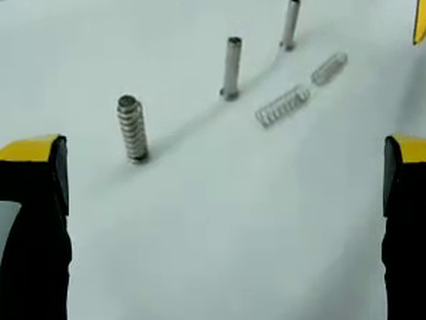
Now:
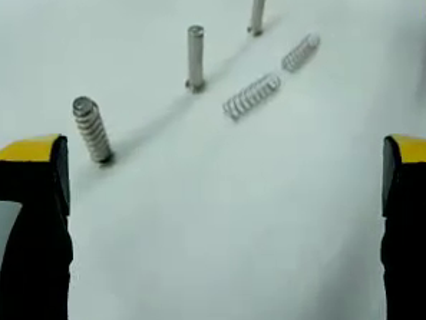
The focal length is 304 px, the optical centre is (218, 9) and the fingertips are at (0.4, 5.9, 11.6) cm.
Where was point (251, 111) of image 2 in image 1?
[281, 120]
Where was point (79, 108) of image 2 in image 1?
[124, 105]
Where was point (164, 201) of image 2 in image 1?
[193, 199]
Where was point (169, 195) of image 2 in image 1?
[199, 194]
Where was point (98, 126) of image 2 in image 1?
[139, 125]
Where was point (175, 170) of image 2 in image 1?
[206, 170]
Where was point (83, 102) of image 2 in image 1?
[128, 100]
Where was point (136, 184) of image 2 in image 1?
[165, 183]
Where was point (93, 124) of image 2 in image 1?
[135, 121]
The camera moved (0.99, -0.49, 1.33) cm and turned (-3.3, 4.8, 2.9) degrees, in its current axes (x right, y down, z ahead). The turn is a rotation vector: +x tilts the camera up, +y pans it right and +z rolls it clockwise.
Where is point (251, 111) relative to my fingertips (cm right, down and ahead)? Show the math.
In image 1: (281, 120)
Lens distortion: too large to triangulate
Depth ~ 22.7 cm
Right of the camera ~ 2.6 cm
Down from the camera ~ 8.0 cm
From the fingertips = (right, down, depth) - fingertips = (2.6, 8.0, 22.7) - (0.4, 5.9, 11.6) = (2.2, 2.1, 11.1) cm
Between the fingers? no
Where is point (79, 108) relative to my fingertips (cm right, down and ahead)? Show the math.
In image 1: (124, 105)
Lens distortion: too large to triangulate
Depth ~ 14.7 cm
Right of the camera ~ -7.6 cm
Down from the camera ~ 5.4 cm
From the fingertips = (right, down, depth) - fingertips = (-7.6, 5.4, 14.7) - (0.4, 5.9, 11.6) = (-8.0, -0.5, 3.1) cm
Between the fingers? no
